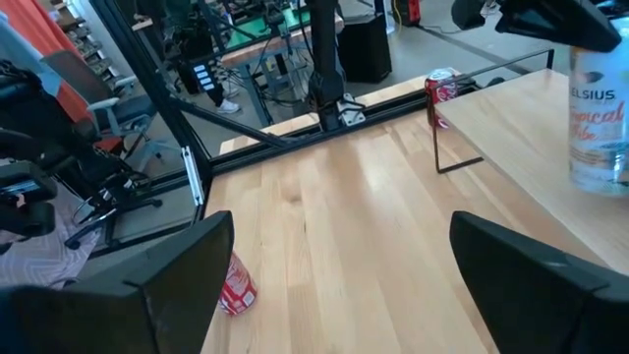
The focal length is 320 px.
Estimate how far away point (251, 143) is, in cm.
93.4
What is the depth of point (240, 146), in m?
0.951
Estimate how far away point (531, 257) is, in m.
0.075
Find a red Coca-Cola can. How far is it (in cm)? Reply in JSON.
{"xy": [239, 293], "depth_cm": 47.8}
